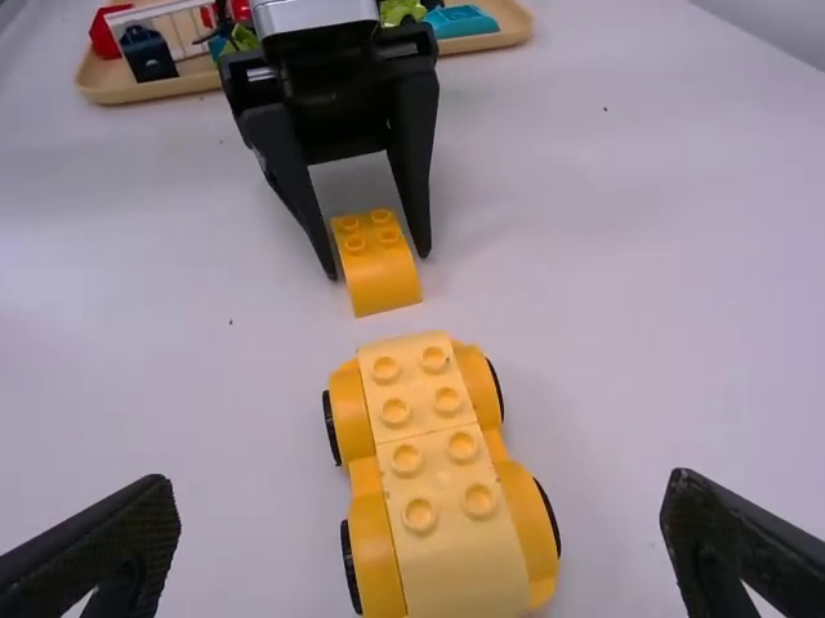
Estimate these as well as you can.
- What planar nudge makes the fingers point straight at the studs, in mm?
- Move 1 millimeter right and 34 millimeters down.
- Advance the TCP 10 millimeters along its approach direction: would it remain short of the studs? Reply YES or NO.
- YES
- How far must the fingertips go to be at the car, in mm?
- Estimated at 51 millimeters.
